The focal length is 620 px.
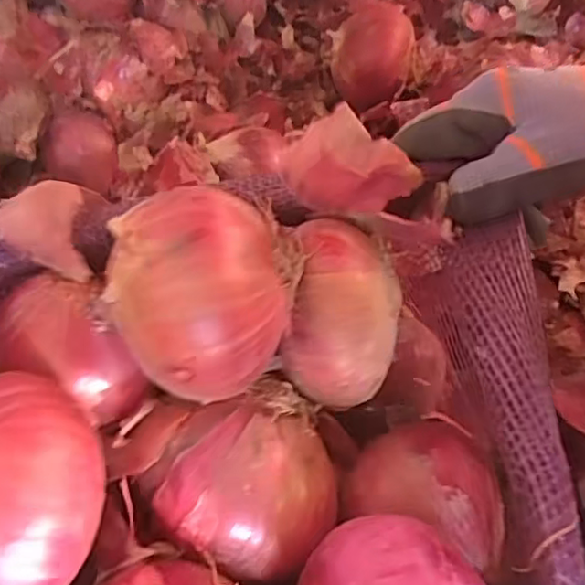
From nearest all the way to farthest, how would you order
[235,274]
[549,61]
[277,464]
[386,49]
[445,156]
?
[235,274] → [277,464] → [445,156] → [386,49] → [549,61]

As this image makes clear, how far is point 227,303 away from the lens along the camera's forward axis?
0.666 ft

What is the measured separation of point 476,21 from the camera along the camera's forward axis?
584mm

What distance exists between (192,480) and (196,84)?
0.423m

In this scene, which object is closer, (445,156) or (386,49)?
(445,156)

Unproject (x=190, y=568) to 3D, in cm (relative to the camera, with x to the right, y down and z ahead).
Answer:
(-3.5, 9.2, 21.2)

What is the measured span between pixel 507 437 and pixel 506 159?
116 millimetres

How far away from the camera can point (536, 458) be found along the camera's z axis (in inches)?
9.02

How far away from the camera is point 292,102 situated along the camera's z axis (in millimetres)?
578

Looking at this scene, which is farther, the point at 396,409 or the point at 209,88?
the point at 209,88

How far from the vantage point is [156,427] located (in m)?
0.236

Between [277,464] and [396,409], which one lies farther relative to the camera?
[396,409]

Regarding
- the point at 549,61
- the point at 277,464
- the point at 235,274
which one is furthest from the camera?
the point at 549,61

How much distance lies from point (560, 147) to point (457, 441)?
0.128 meters

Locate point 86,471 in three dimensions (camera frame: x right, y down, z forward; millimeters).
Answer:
(-64, 55, 192)

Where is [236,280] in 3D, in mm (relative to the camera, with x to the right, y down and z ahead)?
(-19, -4, 205)

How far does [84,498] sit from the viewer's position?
0.619 ft

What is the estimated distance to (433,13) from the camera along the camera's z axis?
0.586m

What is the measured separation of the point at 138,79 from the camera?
520 mm

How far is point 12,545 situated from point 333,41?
19.50 inches

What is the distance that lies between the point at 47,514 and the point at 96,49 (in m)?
0.434

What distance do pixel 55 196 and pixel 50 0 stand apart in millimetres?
357

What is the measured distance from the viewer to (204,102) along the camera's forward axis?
1.805 ft
